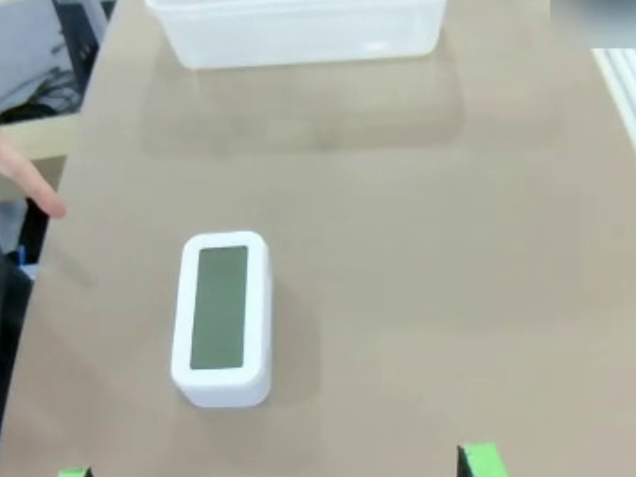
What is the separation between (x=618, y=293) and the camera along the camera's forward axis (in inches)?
20.72

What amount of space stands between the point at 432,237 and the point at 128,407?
299 mm

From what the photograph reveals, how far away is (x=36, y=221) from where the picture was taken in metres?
1.699

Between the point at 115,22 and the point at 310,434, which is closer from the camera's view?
the point at 310,434

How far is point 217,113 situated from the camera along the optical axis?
68.4cm

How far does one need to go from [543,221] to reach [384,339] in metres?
0.191

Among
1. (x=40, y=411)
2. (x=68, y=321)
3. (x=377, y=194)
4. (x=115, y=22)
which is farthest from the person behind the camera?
(x=115, y=22)

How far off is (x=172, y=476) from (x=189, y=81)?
44.4 cm

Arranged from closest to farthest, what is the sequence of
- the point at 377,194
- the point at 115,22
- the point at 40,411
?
1. the point at 40,411
2. the point at 377,194
3. the point at 115,22

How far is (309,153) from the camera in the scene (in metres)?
0.639

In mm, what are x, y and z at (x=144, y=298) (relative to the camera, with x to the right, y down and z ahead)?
(-152, 52, 556)

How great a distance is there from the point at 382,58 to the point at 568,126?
0.217m

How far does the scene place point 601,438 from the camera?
1.493ft

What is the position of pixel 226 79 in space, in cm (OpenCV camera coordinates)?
(-10.1, -17.9, 71.4)

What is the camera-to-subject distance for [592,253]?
55.2 cm

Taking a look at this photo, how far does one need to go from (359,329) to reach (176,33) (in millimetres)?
376

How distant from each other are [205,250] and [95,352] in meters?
0.131

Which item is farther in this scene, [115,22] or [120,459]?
[115,22]

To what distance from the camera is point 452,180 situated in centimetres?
60.8

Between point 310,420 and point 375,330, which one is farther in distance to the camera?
point 375,330

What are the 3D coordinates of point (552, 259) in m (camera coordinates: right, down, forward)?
(0.208, 0.016, 0.550)

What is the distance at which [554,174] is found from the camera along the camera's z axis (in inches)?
23.80

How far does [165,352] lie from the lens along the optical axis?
0.525 m
